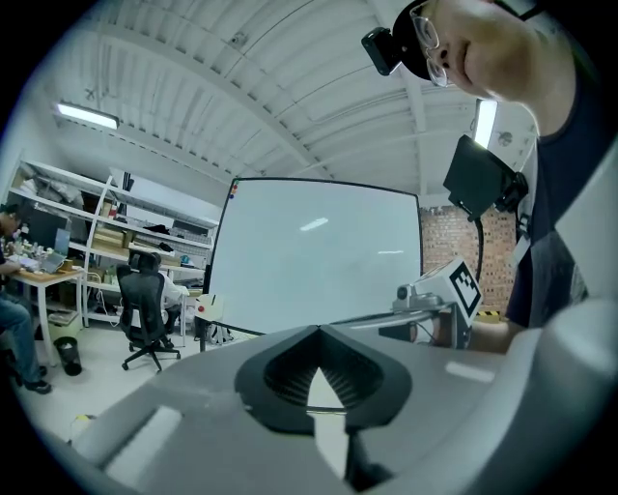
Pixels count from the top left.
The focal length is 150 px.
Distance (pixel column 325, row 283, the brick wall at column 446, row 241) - 221.9 cm.
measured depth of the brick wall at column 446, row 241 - 172.8 cm.
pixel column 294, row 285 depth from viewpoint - 69.3 cm.
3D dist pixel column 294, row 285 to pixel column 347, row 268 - 26.9 cm.
